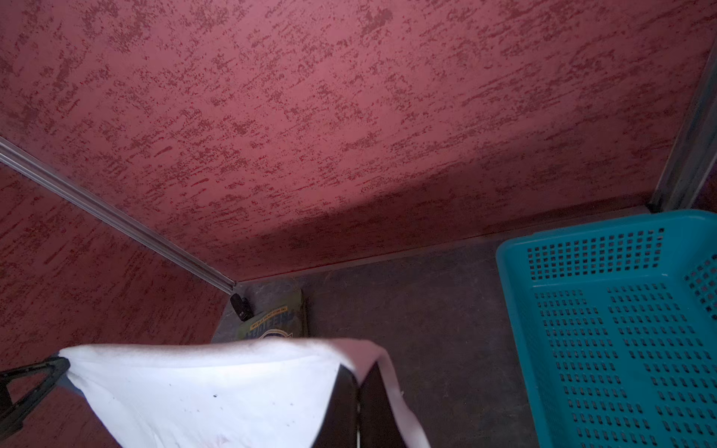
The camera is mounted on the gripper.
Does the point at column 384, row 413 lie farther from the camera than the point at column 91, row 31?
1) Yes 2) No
2)
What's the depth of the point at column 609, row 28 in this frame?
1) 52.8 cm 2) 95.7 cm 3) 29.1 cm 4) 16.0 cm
3)
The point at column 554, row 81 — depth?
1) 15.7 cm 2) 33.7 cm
2)
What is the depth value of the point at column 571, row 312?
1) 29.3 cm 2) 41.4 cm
2)
